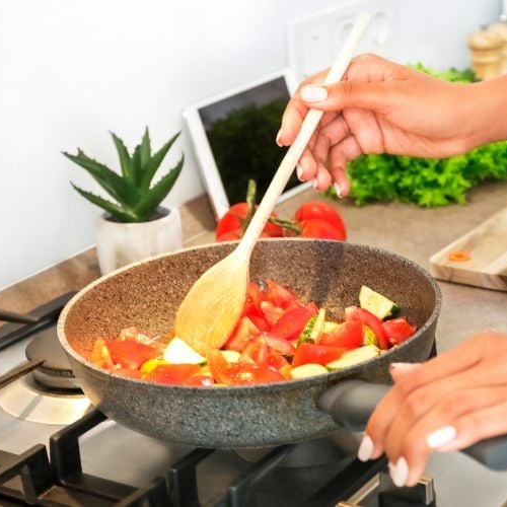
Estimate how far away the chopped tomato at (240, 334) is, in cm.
103.8
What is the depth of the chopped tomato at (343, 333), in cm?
101.5
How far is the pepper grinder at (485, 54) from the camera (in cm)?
199.0
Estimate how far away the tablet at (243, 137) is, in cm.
152.6
